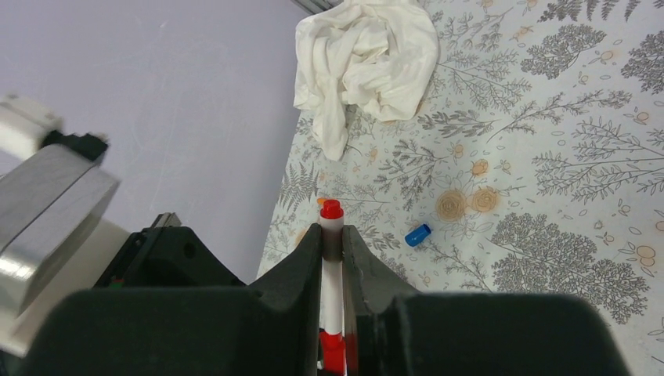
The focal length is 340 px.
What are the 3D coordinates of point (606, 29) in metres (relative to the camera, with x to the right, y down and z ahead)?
(0.266, -0.159, 0.328)

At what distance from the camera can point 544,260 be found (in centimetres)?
32.2

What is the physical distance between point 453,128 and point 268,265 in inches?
16.69

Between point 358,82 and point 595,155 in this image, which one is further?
point 358,82

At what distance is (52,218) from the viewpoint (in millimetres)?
95

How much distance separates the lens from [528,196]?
0.345 meters

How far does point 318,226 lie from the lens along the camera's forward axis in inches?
5.49

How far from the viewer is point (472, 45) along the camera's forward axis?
434mm

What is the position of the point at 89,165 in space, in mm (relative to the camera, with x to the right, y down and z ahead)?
(-80, -9, 109)

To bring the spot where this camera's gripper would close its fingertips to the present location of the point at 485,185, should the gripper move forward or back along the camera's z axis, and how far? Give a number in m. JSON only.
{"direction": "forward", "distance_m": 0.232}

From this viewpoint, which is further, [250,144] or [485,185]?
[250,144]

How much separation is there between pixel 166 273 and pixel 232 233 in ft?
1.805

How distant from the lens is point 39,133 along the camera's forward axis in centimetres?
10.8

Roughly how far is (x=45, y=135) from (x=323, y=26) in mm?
506

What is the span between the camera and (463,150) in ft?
1.346

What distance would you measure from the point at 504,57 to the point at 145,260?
0.424 m

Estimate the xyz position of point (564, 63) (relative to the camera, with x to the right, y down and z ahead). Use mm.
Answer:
(239, -133, 348)

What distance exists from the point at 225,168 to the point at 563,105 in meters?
0.547

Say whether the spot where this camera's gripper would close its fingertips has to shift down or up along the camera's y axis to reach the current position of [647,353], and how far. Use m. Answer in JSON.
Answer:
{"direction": "down", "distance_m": 0.106}

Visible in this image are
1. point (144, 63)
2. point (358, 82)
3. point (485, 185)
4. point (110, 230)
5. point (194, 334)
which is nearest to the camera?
point (194, 334)

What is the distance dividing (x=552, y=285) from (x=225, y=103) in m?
0.583

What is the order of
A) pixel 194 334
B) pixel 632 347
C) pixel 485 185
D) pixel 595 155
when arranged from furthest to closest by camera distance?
pixel 485 185 > pixel 595 155 > pixel 632 347 > pixel 194 334

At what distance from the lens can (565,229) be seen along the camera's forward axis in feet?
1.033

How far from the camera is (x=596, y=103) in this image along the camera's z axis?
320 millimetres

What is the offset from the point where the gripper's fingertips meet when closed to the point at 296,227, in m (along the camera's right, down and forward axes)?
(-0.070, 0.047, 0.469)

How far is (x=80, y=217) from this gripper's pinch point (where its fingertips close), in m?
0.091

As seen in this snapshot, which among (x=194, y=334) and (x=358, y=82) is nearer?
(x=194, y=334)
